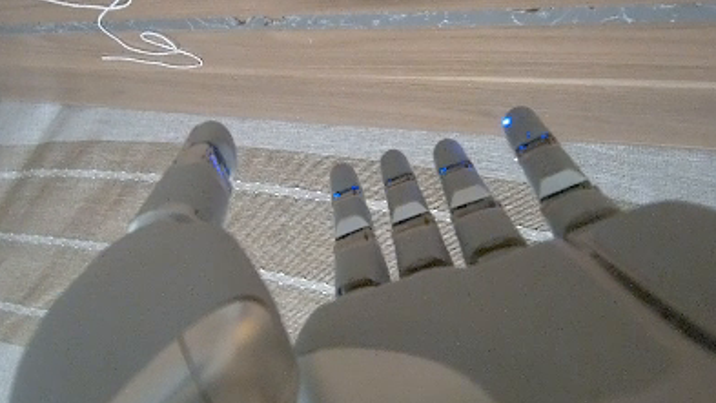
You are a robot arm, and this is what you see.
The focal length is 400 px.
Compared with the point at x=549, y=35, is the point at x=221, y=108 closer to the camera? Answer yes or no.
no

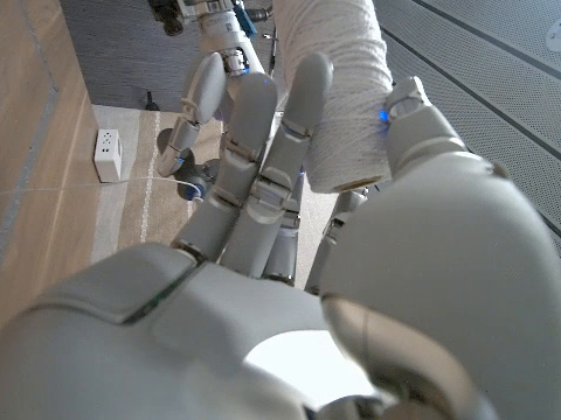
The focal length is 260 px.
Compared with the spool at pixel x=334, y=95, is the point at x=461, y=49 closer to the camera? Answer yes or no.
no

